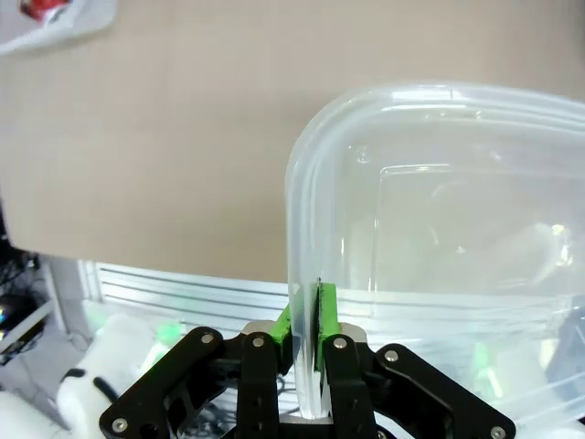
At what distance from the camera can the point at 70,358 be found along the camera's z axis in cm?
170.0

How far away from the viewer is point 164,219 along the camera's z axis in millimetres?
386

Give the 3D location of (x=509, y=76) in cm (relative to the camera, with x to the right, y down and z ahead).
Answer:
(24.8, -16.9, 29.6)

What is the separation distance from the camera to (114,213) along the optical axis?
39.0 cm

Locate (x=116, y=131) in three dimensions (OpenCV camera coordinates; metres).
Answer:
(-0.215, -0.113, 0.355)

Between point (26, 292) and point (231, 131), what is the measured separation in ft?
6.80

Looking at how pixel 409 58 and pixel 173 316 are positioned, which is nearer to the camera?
pixel 409 58

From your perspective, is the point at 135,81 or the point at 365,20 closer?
the point at 365,20

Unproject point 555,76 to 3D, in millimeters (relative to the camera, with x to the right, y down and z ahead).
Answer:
(323, -182, 285)

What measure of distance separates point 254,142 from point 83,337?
6.267 ft

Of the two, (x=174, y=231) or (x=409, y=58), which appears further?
(x=174, y=231)

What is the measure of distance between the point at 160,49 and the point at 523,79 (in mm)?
422

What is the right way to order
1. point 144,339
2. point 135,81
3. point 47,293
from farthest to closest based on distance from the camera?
point 47,293 > point 144,339 > point 135,81

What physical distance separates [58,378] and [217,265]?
2393mm

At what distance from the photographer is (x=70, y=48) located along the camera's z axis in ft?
1.06

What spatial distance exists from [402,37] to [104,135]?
0.37 m

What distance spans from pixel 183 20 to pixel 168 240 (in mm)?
264

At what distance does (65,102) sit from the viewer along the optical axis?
0.35 m

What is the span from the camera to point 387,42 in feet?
0.99

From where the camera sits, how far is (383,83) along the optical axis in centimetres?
31.7

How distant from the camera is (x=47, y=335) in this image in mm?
1663

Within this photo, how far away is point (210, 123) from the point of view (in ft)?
1.13

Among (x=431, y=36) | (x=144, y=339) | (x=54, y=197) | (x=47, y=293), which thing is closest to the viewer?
(x=431, y=36)
